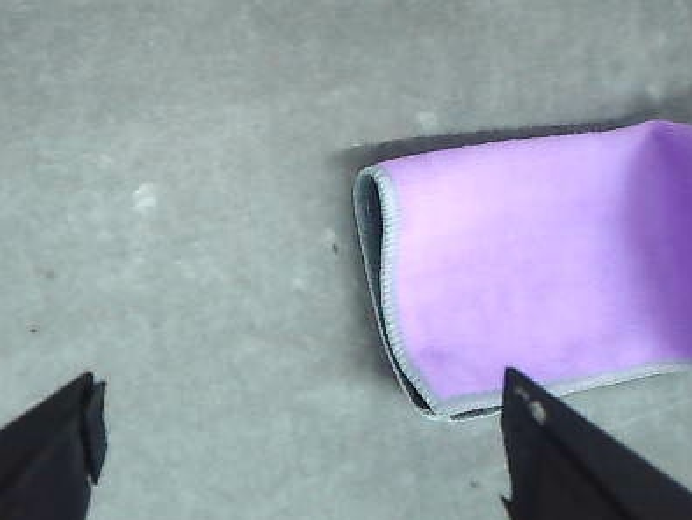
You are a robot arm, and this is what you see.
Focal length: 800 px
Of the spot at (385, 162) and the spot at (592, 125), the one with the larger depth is the spot at (592, 125).
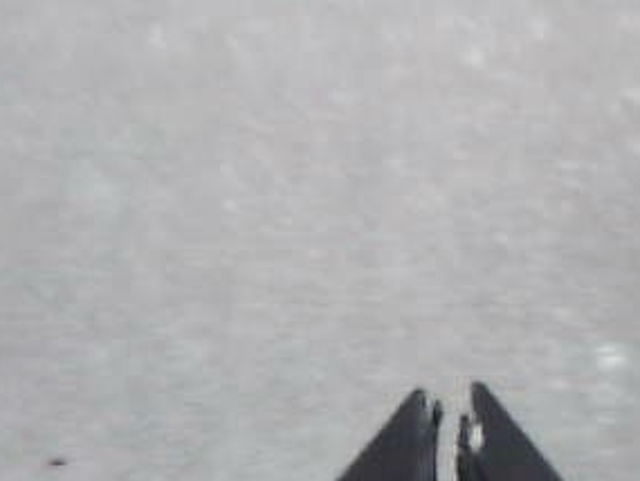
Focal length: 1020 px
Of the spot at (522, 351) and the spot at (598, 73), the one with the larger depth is the spot at (598, 73).
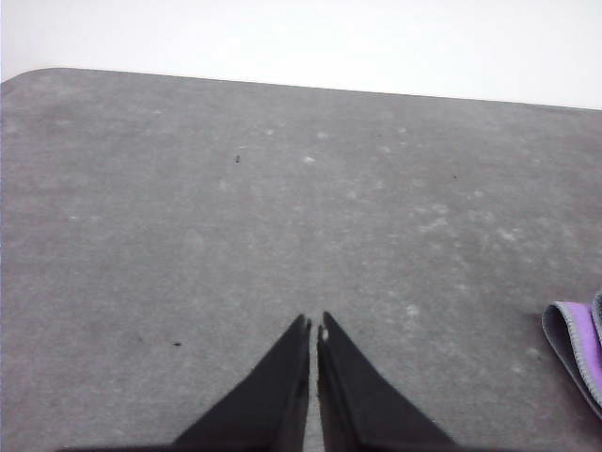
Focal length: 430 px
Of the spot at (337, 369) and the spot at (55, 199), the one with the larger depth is the spot at (55, 199).
